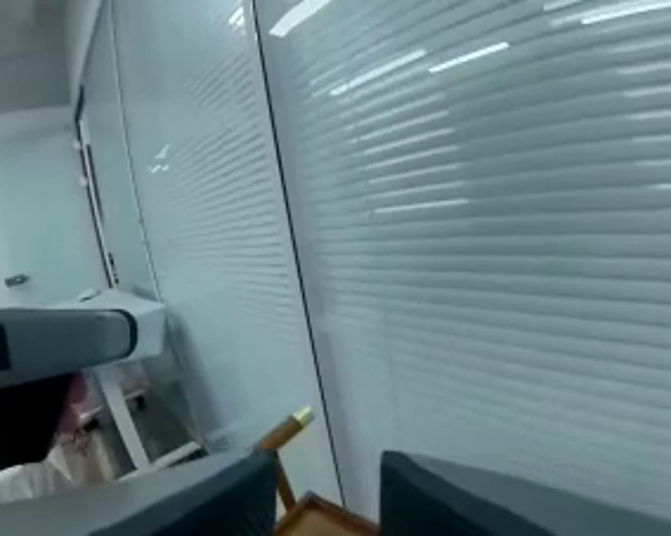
Query: Which is farther from the spot the photo was taken from, the surface at (135,293) or the surface at (244,388)?
Result: the surface at (135,293)
Query: Taking depth into account, what's the distance between the surface at (135,293) and the surface at (237,187)?
Result: about 146.5 centimetres
Query: For the surface at (305,305) and the surface at (608,350), how much farther from the camera is the first?
Result: about 34.8 centimetres
Query: Find the depth of the surface at (69,182).
Result: about 266.3 centimetres
Query: Estimate the camera's range to the surface at (237,187).
Result: about 74.6 centimetres
